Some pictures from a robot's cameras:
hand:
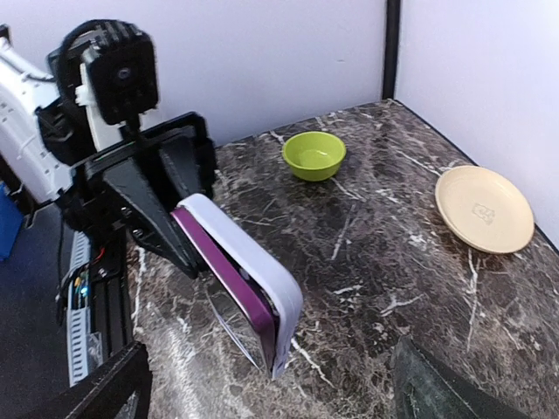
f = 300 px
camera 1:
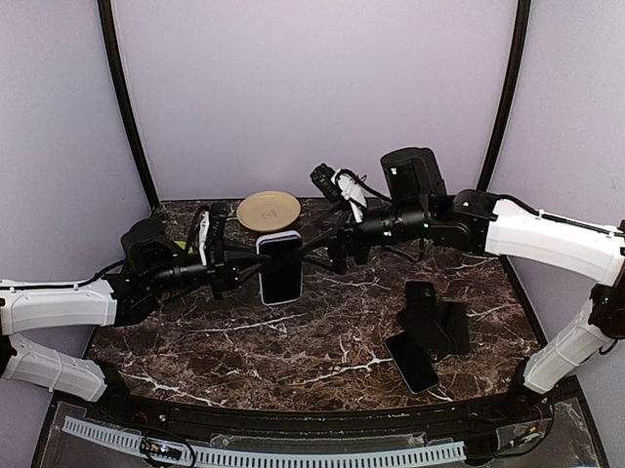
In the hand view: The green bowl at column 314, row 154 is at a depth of 57.6 cm.
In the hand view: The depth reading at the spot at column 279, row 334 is 11.0 cm.
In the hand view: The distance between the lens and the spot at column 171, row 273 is 45.3 cm.
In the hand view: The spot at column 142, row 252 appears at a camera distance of 48.8 cm.
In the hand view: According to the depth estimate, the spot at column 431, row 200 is 48.5 cm from the camera.
